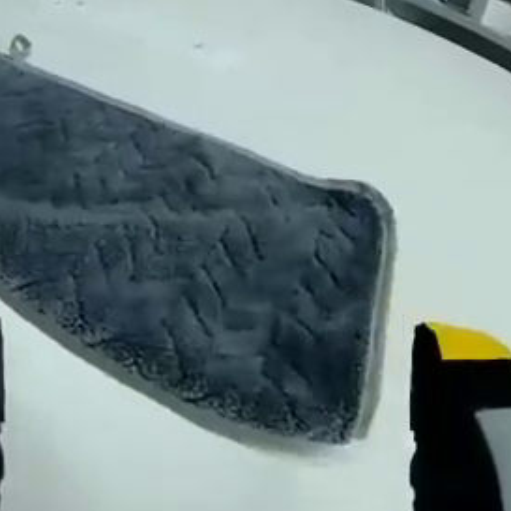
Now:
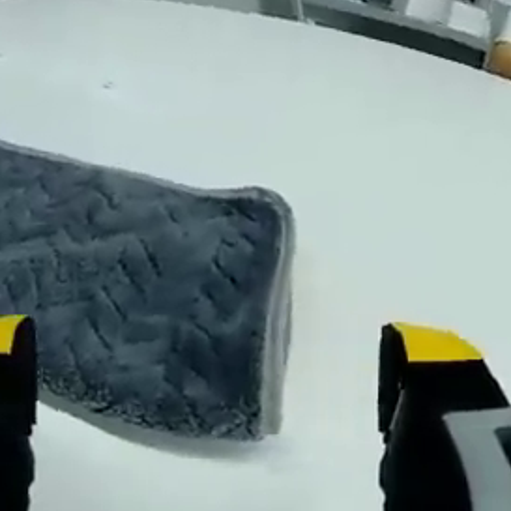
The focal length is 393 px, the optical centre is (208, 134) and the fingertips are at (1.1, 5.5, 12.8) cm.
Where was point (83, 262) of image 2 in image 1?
[184, 236]
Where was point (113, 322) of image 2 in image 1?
[213, 306]
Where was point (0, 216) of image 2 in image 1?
[90, 171]
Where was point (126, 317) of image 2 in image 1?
[226, 302]
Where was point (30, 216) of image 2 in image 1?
[123, 176]
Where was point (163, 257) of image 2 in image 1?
[265, 242]
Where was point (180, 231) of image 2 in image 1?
[282, 215]
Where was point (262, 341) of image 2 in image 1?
[366, 345]
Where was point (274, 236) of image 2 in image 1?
[375, 236]
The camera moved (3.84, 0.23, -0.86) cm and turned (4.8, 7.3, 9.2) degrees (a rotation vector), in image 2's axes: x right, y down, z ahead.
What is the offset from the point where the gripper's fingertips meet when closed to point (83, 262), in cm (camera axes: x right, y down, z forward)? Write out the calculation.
Same point in image 1: (184, 236)
Lens distortion: too large to triangulate
Estimated depth ≈ 19.0 cm
Right of the camera ≈ -6.6 cm
Down from the camera ≈ 6.7 cm
Offset = (right, down, depth) − fingertips = (-6.6, 6.7, 19.0) − (1.1, 5.5, 12.8) = (-7.7, 1.2, 6.2) cm
Between the fingers? no
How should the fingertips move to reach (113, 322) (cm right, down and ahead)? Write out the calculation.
Same point in image 1: (213, 306)
Lens distortion: too large to triangulate
Estimated depth ≈ 15.9 cm
Right of the camera ≈ -4.3 cm
Down from the camera ≈ 8.5 cm
Offset = (right, down, depth) − fingertips = (-4.3, 8.5, 15.9) − (1.1, 5.5, 12.8) = (-5.4, 3.0, 3.1) cm
Between the fingers? no
